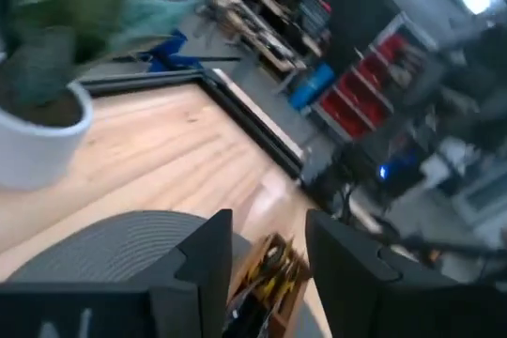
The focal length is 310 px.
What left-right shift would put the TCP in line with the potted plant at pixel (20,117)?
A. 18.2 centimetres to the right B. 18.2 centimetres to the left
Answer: B
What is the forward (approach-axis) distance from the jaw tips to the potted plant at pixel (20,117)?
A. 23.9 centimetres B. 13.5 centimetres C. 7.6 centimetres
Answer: B
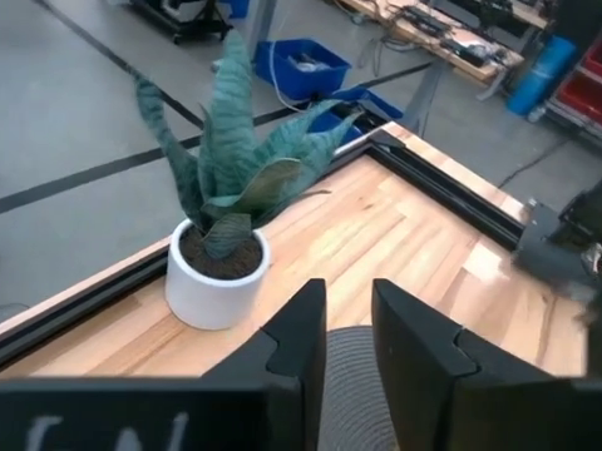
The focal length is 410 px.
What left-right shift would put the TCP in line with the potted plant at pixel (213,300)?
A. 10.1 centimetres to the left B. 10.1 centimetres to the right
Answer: A
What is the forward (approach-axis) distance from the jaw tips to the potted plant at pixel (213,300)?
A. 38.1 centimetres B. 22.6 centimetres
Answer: B
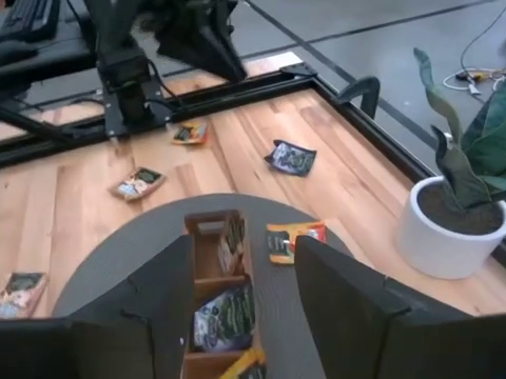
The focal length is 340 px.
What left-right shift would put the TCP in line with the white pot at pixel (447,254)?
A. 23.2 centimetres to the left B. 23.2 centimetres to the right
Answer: B
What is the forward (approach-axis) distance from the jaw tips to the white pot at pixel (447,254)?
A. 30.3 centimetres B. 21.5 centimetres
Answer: B
